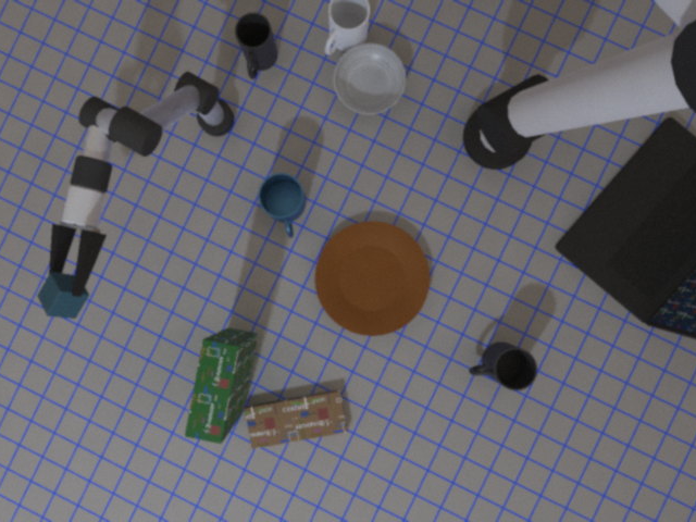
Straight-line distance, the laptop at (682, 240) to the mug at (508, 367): 41.8 cm.
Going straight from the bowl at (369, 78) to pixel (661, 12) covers 59.8 cm.
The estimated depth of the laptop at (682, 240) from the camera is 116.0 cm.
